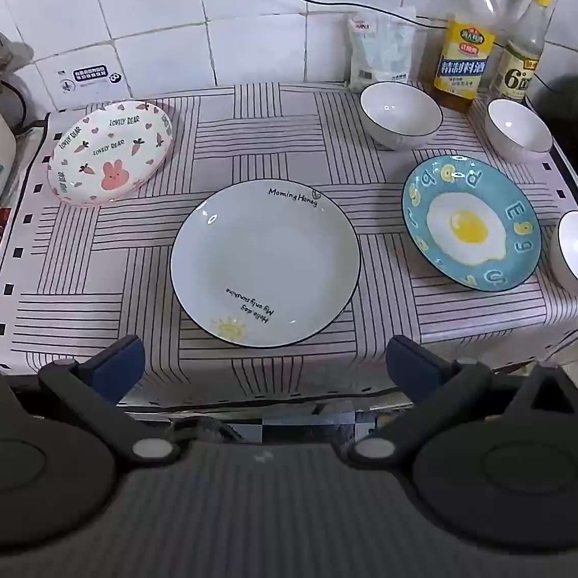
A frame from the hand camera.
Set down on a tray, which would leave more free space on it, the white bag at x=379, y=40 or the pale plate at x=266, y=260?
The white bag
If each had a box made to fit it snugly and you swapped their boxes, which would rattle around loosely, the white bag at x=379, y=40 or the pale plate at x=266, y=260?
The white bag
